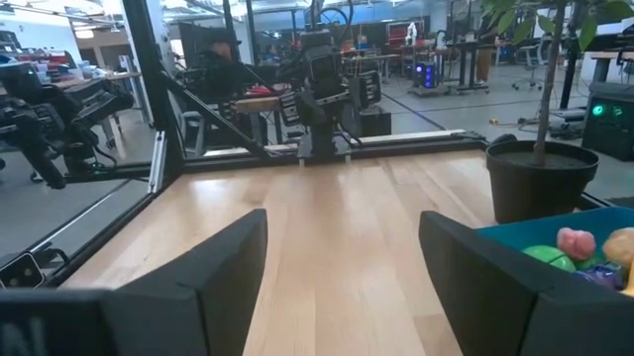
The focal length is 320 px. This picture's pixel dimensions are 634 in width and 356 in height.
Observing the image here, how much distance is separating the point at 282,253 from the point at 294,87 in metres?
0.338

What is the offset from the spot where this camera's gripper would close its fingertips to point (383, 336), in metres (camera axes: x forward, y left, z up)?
(0.184, -0.052, -0.129)

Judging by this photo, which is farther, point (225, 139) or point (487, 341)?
point (225, 139)

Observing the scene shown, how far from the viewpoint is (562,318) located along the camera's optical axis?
0.174ft

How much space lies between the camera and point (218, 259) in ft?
0.228

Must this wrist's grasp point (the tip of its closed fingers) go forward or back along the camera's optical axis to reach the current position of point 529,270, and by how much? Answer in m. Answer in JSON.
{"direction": "back", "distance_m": 0.044}

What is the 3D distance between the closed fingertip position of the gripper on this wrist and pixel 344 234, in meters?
0.356

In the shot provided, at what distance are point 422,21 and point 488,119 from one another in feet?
6.307

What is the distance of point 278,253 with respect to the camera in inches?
16.90

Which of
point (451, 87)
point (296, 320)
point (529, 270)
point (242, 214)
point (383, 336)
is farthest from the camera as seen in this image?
point (451, 87)

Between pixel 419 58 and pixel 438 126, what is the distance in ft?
5.463

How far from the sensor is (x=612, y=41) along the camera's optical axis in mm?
3187

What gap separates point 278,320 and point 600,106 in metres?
3.931

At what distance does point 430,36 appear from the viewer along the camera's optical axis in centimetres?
490.0

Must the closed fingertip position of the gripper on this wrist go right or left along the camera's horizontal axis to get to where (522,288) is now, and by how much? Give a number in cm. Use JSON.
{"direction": "right", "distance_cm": 2.9}

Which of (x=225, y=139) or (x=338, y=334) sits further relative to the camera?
(x=225, y=139)

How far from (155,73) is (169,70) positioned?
0.031 m

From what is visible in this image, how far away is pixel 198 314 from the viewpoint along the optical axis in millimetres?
57

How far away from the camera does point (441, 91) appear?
5285mm

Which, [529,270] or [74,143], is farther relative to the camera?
[74,143]

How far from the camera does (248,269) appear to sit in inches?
3.26

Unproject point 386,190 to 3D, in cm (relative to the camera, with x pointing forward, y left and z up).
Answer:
(58.0, -12.8, -2.5)

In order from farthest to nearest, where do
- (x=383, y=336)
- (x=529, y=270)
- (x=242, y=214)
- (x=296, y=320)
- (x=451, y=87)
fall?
(x=451, y=87), (x=242, y=214), (x=296, y=320), (x=383, y=336), (x=529, y=270)

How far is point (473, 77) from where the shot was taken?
531.7cm

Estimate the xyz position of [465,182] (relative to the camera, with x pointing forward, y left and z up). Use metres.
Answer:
(0.579, -0.270, -0.011)

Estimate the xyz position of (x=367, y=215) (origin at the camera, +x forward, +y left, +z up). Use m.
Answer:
(0.504, -0.080, -0.060)

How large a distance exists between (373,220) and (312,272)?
0.146 m
